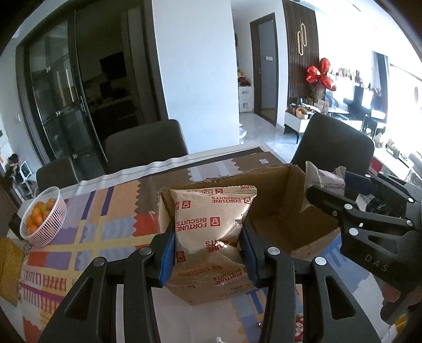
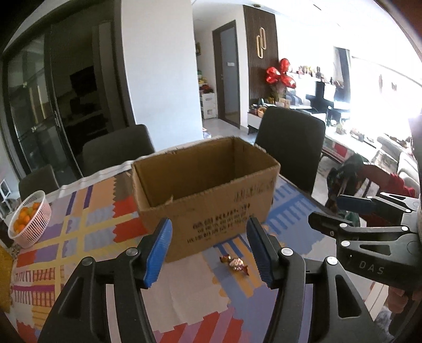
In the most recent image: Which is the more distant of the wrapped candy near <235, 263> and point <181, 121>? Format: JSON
{"value": "point <181, 121>"}

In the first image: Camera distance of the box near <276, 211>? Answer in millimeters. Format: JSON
{"value_mm": 330}

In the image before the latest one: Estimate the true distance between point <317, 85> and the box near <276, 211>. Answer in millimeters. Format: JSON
{"value_mm": 2595}

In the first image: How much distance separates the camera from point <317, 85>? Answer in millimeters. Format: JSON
{"value_mm": 1772}

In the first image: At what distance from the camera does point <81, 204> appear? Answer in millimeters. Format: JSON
{"value_mm": 441}

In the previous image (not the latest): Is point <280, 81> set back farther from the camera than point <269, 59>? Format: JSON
{"value": false}

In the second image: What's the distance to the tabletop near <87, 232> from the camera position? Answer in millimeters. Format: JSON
{"value_mm": 333}

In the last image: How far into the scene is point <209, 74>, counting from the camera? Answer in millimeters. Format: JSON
{"value_mm": 3191}

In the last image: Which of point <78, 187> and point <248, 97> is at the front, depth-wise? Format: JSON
{"value": "point <78, 187>"}

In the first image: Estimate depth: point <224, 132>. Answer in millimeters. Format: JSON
{"value_mm": 1413}

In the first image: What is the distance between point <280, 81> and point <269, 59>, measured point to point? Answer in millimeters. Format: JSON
{"value_mm": 945}

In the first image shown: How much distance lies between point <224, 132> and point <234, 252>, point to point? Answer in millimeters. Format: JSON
{"value_mm": 1407}

